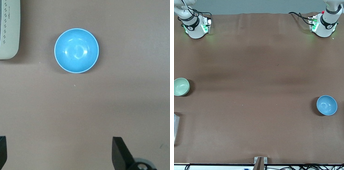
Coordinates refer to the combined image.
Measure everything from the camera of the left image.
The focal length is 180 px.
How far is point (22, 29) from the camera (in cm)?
59.9
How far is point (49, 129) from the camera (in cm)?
63.1
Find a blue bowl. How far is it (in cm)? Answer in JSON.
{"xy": [77, 50], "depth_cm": 57.8}
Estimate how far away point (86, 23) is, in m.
0.59
